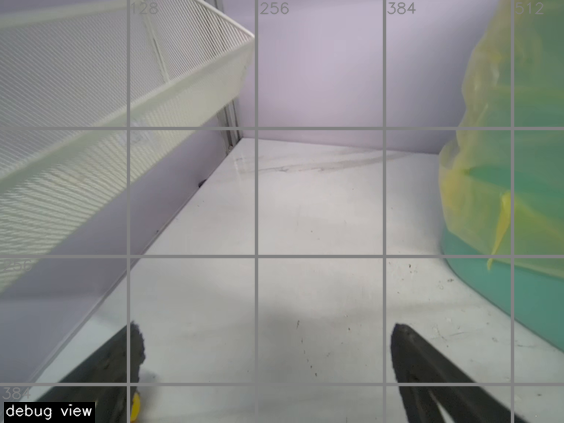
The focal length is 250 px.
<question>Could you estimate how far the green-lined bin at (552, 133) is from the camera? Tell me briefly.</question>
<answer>4.9 inches.</answer>
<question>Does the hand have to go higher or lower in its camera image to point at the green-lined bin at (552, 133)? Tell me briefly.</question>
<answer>Should be up.</answer>
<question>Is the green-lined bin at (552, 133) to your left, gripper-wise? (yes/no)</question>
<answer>no</answer>
